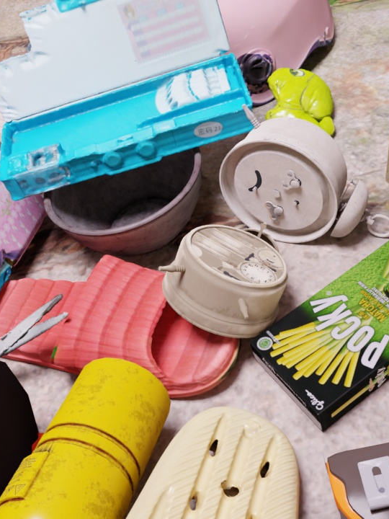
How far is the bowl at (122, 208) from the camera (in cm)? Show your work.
Endpoints: (45, 209), (201, 163)
Physical span ≈ 15.0 cm
Apparent span = √((201 - 45)² + (209 - 163)²) = 163 px
Focal length ≈ 660 px
Distance from the camera = focal length × physical span / apparent span = 660 × 15.0 / 163 = 60.7 cm
